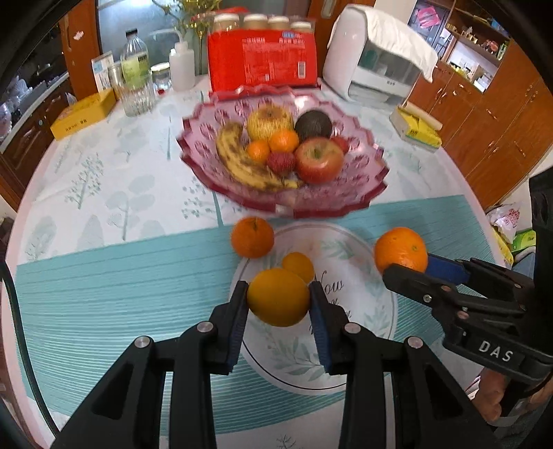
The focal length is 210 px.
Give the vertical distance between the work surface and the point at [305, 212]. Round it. approx. 7 cm
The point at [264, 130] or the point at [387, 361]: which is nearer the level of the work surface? the point at [264, 130]
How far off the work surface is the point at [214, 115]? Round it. approx. 5 cm
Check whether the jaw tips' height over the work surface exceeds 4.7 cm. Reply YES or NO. YES
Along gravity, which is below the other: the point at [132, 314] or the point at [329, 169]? the point at [132, 314]
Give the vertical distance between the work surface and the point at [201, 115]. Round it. approx. 6 cm
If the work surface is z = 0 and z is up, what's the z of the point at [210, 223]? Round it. approx. 0 cm
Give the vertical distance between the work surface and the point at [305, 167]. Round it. approx. 4 cm
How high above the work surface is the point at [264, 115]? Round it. approx. 6 cm
